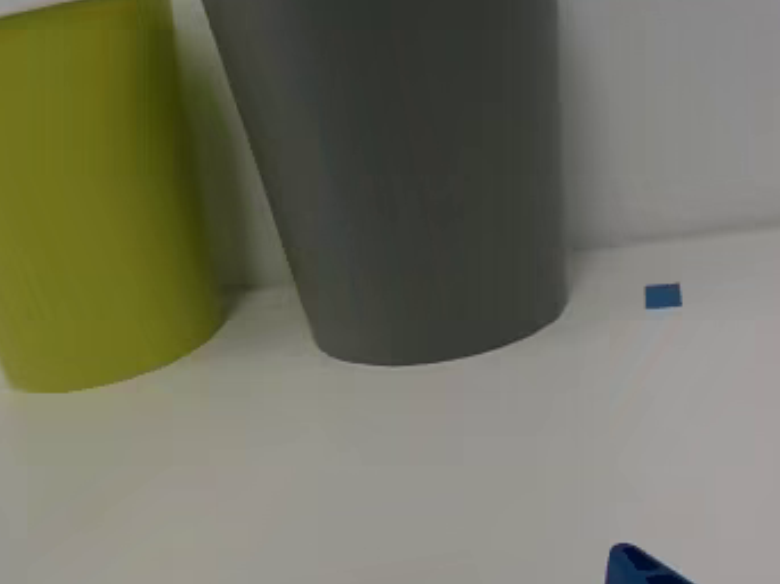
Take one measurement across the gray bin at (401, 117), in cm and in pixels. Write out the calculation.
Actual size ~ 16.2 cm
Edge pixels: (260, 169), (557, 104)
Apparent size = sqrt((557 - 260)**2 + (169 - 104)**2) = 304 px
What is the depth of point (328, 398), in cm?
47.9
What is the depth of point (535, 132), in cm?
45.9
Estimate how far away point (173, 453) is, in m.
0.457
